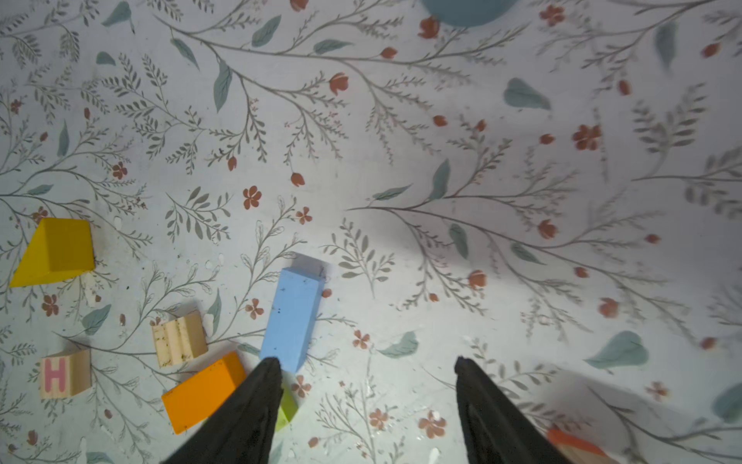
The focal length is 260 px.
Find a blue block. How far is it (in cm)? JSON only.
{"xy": [295, 306], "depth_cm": 17.6}
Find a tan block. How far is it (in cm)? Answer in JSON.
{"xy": [65, 368], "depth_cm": 20.2}
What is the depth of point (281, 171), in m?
0.20
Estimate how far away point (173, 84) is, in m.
0.22
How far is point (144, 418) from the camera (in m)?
0.20
